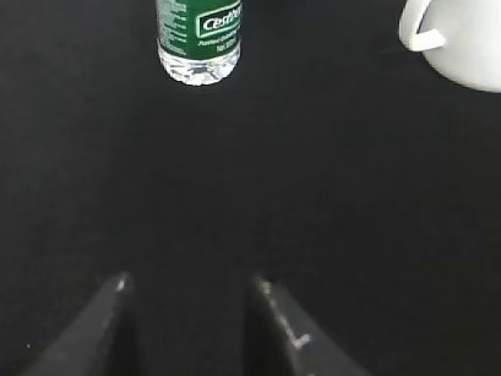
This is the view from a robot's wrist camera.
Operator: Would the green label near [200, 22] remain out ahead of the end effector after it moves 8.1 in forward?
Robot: yes
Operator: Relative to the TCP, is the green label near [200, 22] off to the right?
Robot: yes
